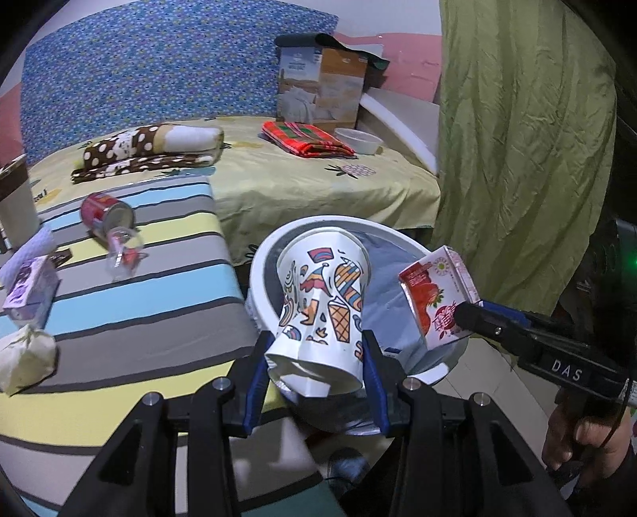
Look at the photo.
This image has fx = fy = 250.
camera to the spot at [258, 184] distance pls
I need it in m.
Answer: 0.545 m
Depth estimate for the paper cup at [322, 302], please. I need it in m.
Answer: 0.103 m
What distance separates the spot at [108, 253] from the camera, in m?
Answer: 0.207 m
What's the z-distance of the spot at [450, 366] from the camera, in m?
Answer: 0.180 m
